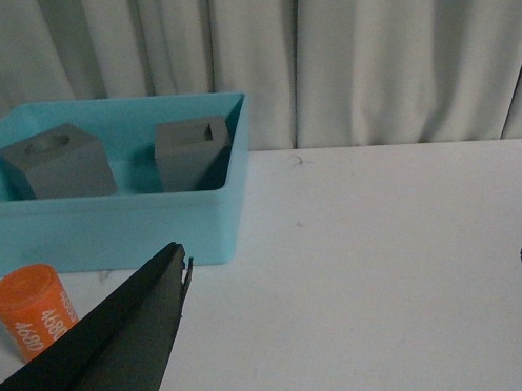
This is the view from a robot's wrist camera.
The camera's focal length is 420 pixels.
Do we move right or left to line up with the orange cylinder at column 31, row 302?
To center on the orange cylinder at column 31, row 302, the arm must translate left.
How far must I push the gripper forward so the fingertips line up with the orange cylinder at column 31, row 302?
Depth-wise, along the approach, the orange cylinder at column 31, row 302 lies in front of the fingers by 140 millimetres.
